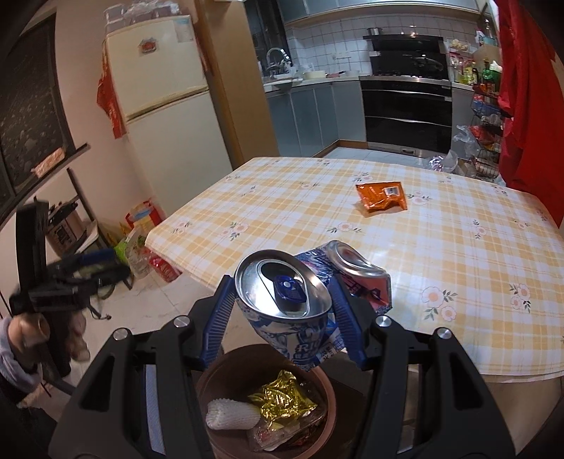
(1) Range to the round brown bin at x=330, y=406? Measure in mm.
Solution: I'd say 255 mm.
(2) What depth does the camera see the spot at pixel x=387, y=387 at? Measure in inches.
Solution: Close to 1.8 in.
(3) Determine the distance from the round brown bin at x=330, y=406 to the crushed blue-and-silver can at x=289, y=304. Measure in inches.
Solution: Just about 11.9 in.
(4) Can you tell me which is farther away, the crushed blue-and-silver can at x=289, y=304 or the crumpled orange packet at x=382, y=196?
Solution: The crumpled orange packet lies farther out.
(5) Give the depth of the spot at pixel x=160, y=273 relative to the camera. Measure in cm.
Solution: About 106.7 cm from the camera.
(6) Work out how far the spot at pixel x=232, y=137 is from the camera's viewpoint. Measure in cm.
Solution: Its depth is about 112.9 cm.
